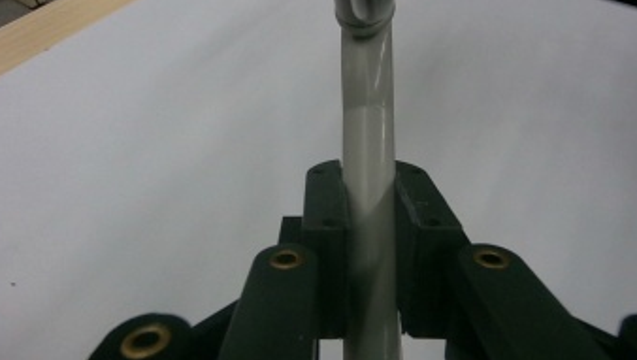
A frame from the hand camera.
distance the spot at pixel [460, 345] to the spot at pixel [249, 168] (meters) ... 0.238
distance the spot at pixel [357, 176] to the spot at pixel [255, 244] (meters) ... 0.171
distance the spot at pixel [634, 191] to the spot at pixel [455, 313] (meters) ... 0.301
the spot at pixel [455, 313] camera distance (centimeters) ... 7.4
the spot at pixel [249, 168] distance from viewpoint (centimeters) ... 29.5
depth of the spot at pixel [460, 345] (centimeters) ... 7.2
